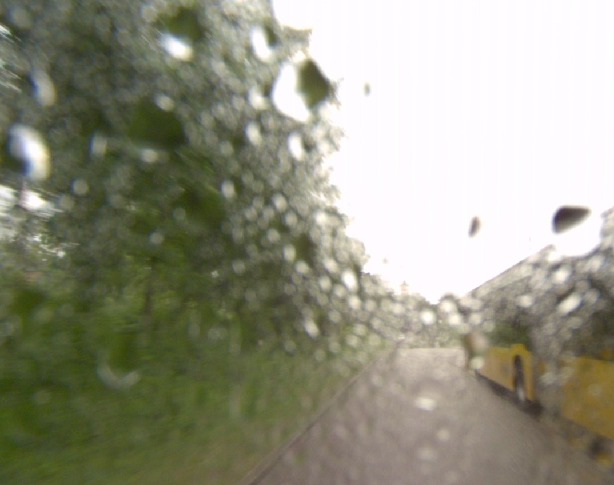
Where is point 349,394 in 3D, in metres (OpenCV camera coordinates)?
(1.17, 4.04, 13.43)

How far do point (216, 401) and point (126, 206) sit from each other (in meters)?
4.70

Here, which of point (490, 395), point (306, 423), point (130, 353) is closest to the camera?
point (306, 423)

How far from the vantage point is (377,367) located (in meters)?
23.7

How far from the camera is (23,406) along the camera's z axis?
7.58 m

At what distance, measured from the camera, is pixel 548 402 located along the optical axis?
6.93 metres

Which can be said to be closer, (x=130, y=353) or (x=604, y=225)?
(x=604, y=225)

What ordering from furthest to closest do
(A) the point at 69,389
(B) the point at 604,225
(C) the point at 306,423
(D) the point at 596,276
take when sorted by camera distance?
(C) the point at 306,423
(A) the point at 69,389
(D) the point at 596,276
(B) the point at 604,225

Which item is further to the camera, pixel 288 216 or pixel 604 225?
pixel 288 216

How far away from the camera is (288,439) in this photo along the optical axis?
723 centimetres

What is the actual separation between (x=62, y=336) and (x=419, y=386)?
9203 millimetres

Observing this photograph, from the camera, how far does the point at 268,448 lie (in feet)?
22.2

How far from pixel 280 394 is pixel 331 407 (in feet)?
5.40

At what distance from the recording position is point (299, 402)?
426 inches

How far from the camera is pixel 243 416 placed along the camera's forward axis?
9.42 m

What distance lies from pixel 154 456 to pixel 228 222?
14.5 feet

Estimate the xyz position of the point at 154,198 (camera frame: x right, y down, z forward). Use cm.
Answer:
(-155, -42, 600)

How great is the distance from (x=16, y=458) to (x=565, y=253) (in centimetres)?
692

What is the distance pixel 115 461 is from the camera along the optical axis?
5751mm

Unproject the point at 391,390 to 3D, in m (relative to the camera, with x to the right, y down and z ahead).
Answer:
(2.40, 4.10, 13.92)

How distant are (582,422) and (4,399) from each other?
731 centimetres

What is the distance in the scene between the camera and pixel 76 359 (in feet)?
27.0

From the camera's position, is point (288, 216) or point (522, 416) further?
point (288, 216)
